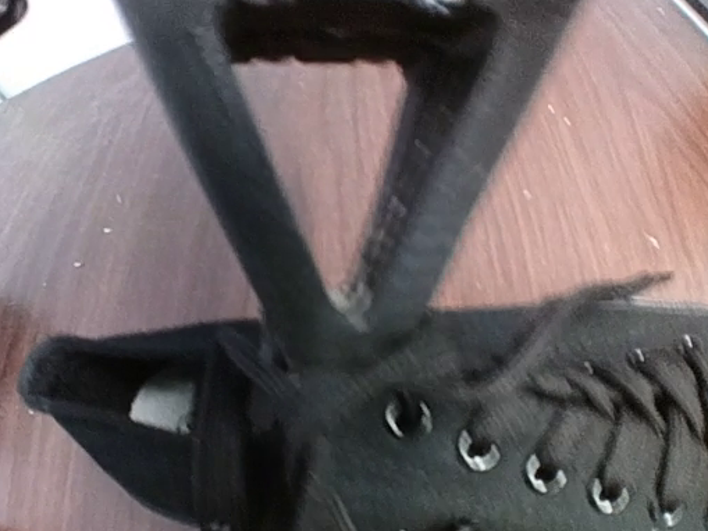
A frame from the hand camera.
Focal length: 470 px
(1) Judging by depth only, is the point at column 36, row 15 nearer to the viewer than the point at column 477, row 430?
a. Yes b. No
Solution: b
(2) Along the viewing direction, how far away is the point at column 379, row 478?
a. 0.089 meters b. 0.042 meters
Solution: a
(3) Estimate how far from the lens the point at column 138, row 491 is.
a. 0.108 meters b. 0.198 meters
Solution: a
